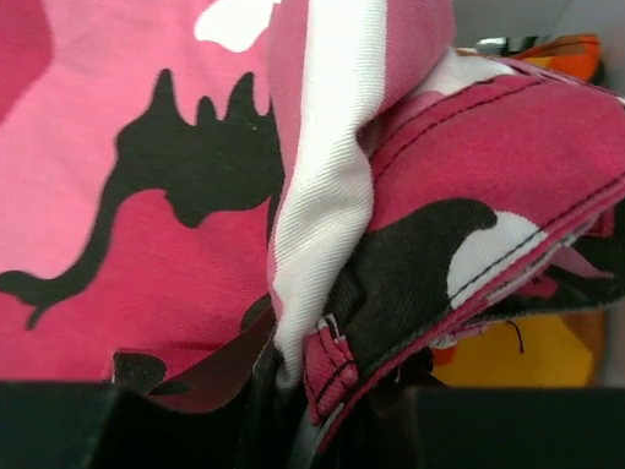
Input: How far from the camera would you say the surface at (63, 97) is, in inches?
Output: 7.7
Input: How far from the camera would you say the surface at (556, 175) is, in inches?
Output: 3.2
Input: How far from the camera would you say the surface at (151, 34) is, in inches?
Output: 7.6
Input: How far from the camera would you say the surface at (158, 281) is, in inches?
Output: 6.7
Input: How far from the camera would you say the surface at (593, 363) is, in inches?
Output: 8.0
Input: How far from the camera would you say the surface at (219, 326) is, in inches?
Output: 6.3
